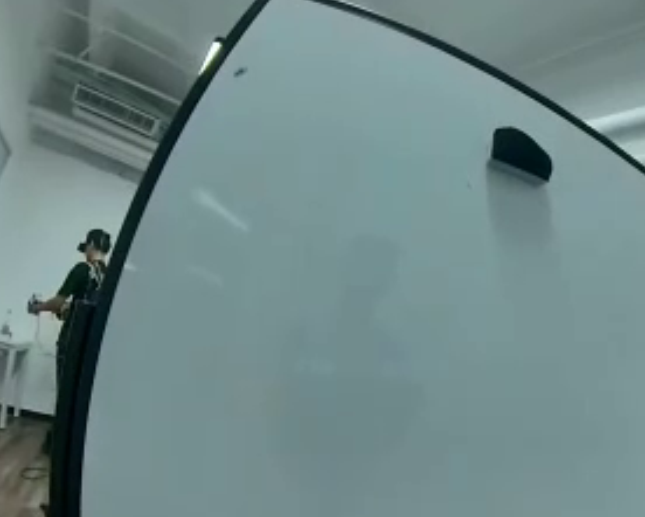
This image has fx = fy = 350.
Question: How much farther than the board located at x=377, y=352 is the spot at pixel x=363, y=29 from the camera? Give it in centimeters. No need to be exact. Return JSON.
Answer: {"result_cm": 15}

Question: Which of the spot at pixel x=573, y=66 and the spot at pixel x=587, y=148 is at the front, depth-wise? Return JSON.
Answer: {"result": "spot at pixel x=587, y=148"}

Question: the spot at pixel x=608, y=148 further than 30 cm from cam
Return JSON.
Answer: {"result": true}

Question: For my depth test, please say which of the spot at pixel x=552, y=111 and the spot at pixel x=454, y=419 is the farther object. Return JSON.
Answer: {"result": "spot at pixel x=552, y=111"}

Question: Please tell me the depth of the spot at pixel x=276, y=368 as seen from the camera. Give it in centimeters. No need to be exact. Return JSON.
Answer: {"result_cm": 43}

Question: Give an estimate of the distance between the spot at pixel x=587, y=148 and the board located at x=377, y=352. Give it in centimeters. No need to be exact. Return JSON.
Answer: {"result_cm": 58}

